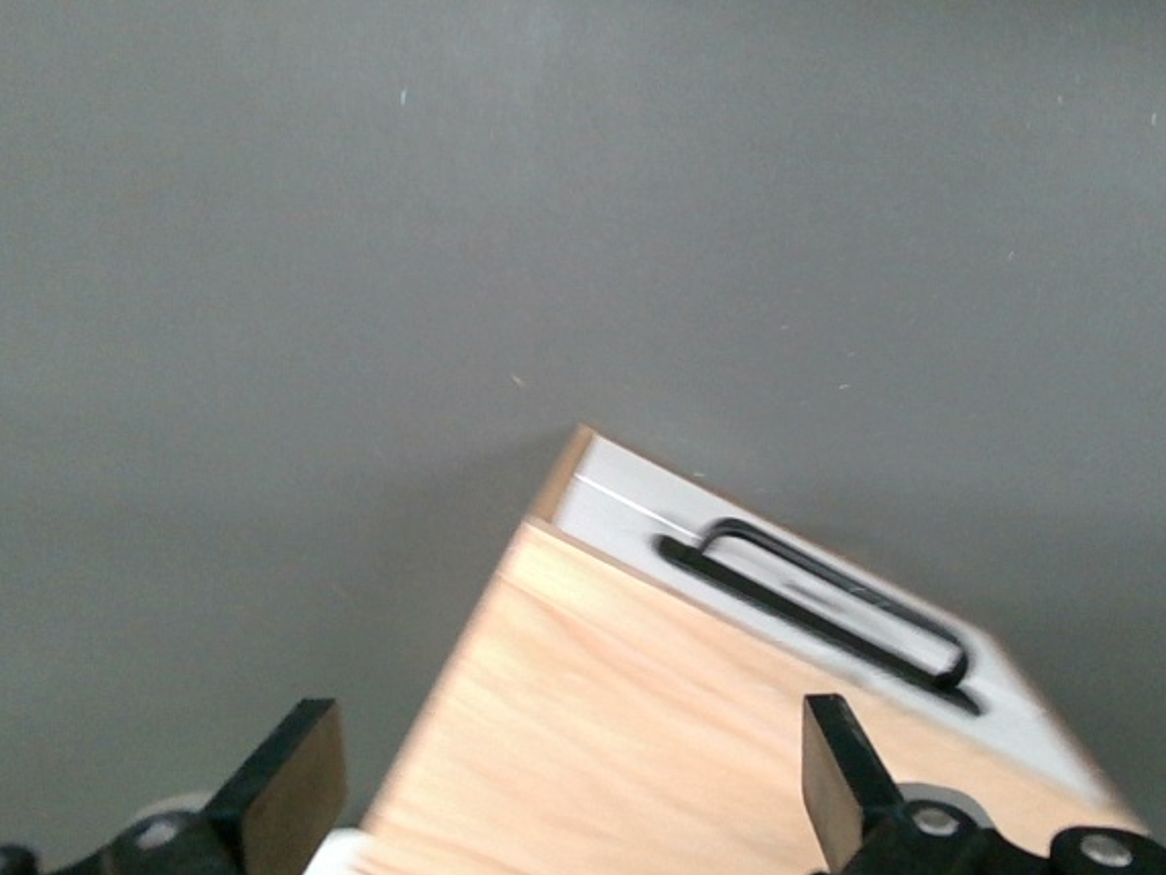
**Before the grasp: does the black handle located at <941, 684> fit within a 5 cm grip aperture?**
yes

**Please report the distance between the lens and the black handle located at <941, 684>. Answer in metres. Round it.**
0.43 m

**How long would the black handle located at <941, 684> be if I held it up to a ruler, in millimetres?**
168 mm

